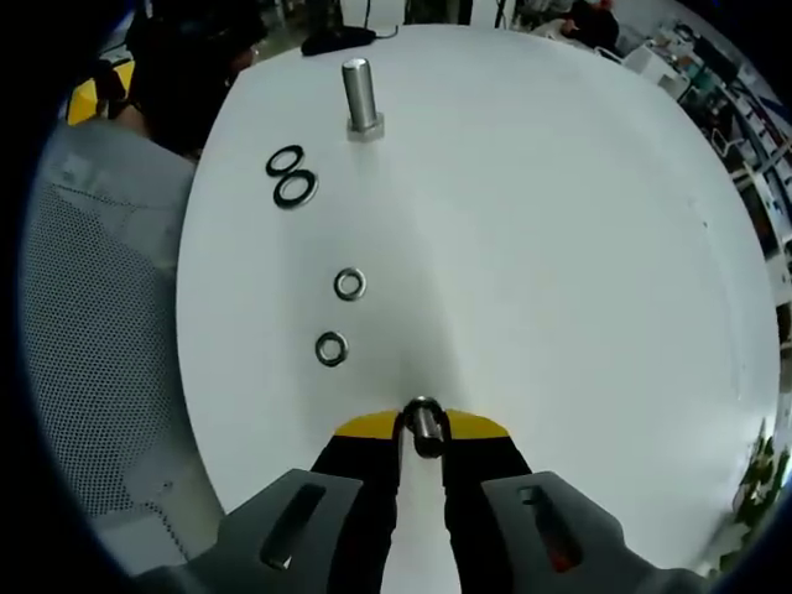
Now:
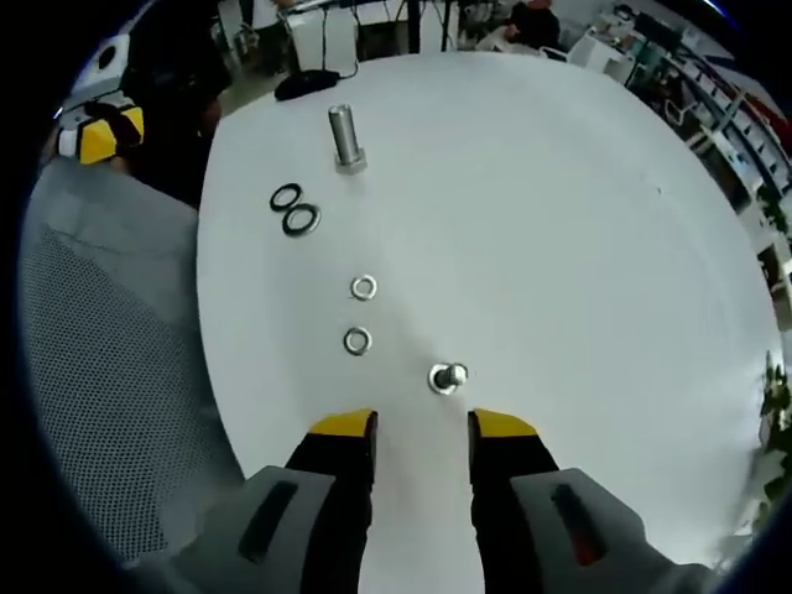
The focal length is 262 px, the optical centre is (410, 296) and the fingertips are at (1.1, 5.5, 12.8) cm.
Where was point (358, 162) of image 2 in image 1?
[373, 129]
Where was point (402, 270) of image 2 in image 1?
[400, 269]
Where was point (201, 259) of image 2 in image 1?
[188, 222]
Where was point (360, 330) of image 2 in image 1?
[337, 336]
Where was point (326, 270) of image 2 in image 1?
[311, 255]
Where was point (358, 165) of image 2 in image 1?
[373, 132]
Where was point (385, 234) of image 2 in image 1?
[388, 220]
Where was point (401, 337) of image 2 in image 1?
[383, 352]
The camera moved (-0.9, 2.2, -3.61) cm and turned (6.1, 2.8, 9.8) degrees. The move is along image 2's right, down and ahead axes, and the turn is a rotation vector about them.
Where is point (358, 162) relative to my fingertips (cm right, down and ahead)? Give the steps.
In image 1: (373, 129)
Lens distortion: too large to triangulate
Depth ≈ 22.0 cm
Right of the camera ≈ -5.0 cm
Down from the camera ≈ -12.6 cm
From the fingertips = (right, down, depth) - fingertips = (-5.0, -12.6, 22.0) - (1.1, 5.5, 12.8) = (-6.1, -18.1, 9.2) cm
Would closing now pinch that exact spot? no
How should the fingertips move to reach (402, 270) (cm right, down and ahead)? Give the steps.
In image 1: (400, 269)
Lens distortion: small
Without the rotation = (400, 269) rotated by (-6.1, -2.8, -9.8) degrees = (385, 300)
Parallax in y = 300 - 270 = 30 px
Pixels from centre = 300 - 296 = 4 px
Depth = (focal length × move down - pixels from centre × move ahead) / parallax = (262 × 2.2 - 4 × (-3.61)) / 30 = (576.4 - (-14.44)) / 30 = 590.84 / 30 = 19.7 cm
Right of the camera = (x - centre x) × depth / focal length = (402 - 410) × 19.7 / 262 = -0.6 cm
Down from the camera = (y - centre y) × depth / focal length = (270 - 296) × 19.7 / 262 = -2.0 cm
From the fingertips = (right, down, depth) - fingertips = (-0.6, -2.0, 19.7) - (1.1, 5.5, 12.8) = (-1.7, -7.5, 6.9) cm
Would closing now pinch that exact spot? no
